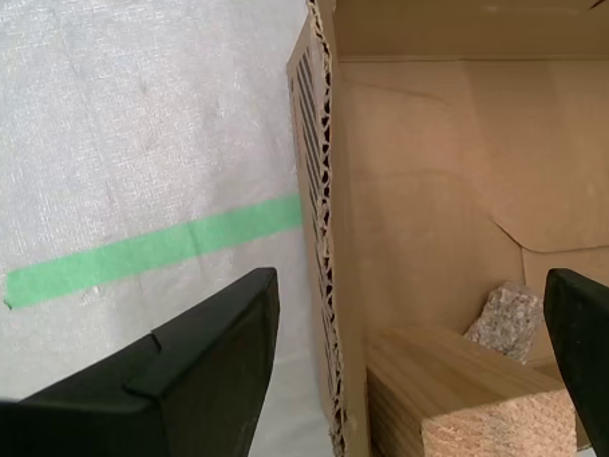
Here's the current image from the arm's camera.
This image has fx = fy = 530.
How far is the spot at pixel column 501, row 381 from where the picture was taken?
Somewhere near 0.203m.
Which lies at a shorter distance from the camera: the spot at pixel column 427, row 39 or the spot at pixel column 473, row 398?
Looks like the spot at pixel column 473, row 398.
What's the depth of the spot at pixel column 280, row 34 in this frame?
0.303m, roughly.
How far into the scene is the spot at pixel column 501, row 343, counting from the camera?
Somewhere near 0.289m.
Please report the distance between the lens and the spot at pixel column 379, row 107.
Roughly 0.303m.
I'd like the distance from the camera to the spot at pixel column 134, row 180.
That's 0.290m.
what is distance between the spot at pixel column 379, row 107 and the spot at pixel column 501, row 343
0.151m
